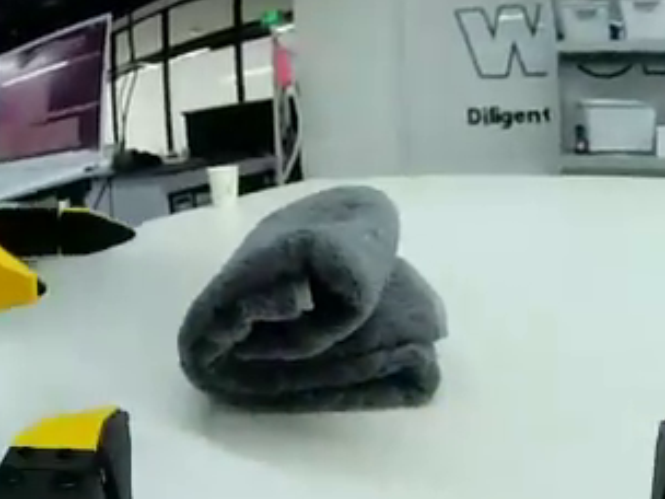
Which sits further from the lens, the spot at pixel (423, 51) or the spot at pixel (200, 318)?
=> spot at pixel (423, 51)
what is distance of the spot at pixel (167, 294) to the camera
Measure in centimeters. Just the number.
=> 46.3
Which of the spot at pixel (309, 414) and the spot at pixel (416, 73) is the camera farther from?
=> spot at pixel (416, 73)
